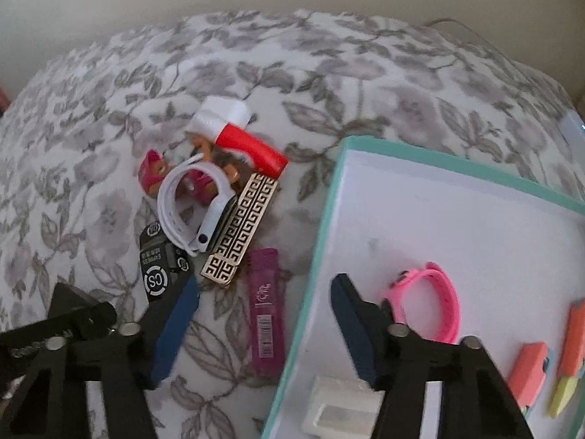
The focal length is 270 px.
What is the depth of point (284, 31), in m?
0.300
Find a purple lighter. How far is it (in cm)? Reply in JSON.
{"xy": [267, 342], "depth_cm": 14.5}
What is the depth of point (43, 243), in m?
0.222
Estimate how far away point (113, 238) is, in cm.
20.7
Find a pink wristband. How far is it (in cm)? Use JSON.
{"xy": [444, 289], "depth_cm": 13.2}
